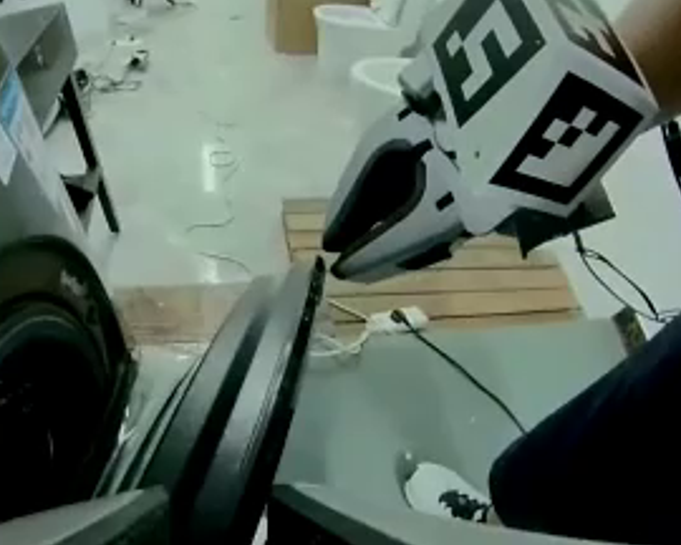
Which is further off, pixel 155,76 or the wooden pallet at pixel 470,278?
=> pixel 155,76
